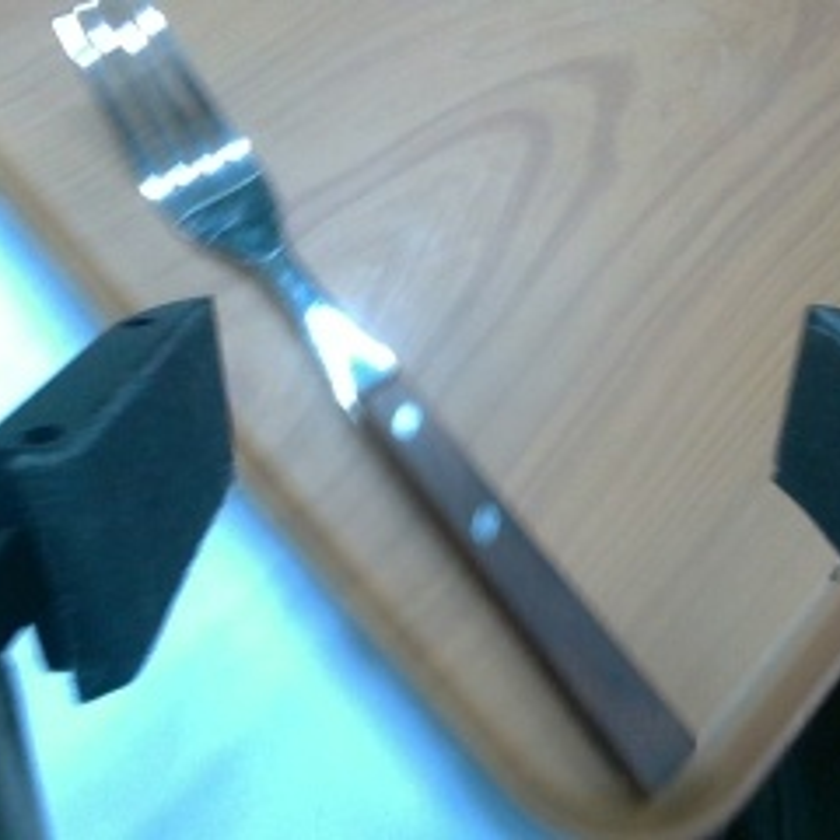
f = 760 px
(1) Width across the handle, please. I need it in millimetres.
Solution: ~14 millimetres
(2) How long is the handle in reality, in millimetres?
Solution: ~100 millimetres
